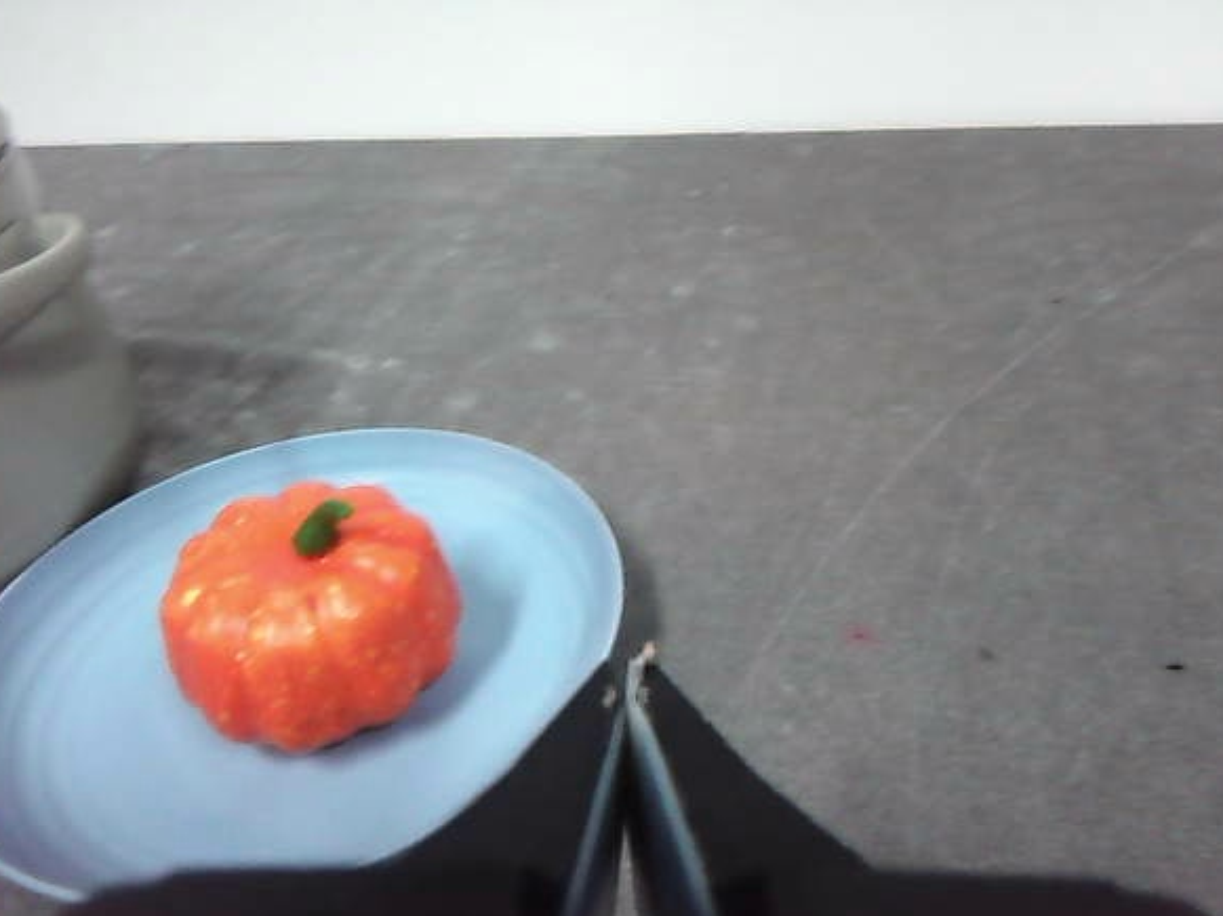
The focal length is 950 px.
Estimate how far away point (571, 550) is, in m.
0.326
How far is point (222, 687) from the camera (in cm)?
24.7
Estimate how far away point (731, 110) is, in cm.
72.0
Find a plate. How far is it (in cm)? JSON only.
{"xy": [66, 738], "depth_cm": 28.2}
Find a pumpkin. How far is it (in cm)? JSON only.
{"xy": [310, 615], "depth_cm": 24.5}
